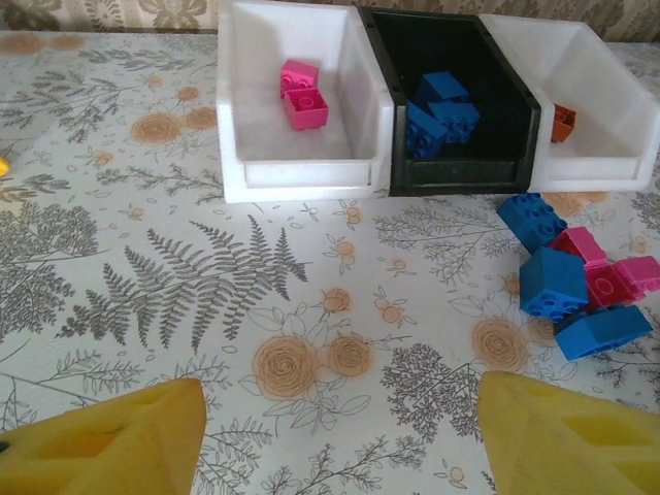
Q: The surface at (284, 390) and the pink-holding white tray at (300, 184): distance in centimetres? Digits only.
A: 14.0
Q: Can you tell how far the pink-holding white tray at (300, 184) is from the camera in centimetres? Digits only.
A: 28.9
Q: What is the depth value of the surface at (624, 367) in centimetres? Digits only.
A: 28.0
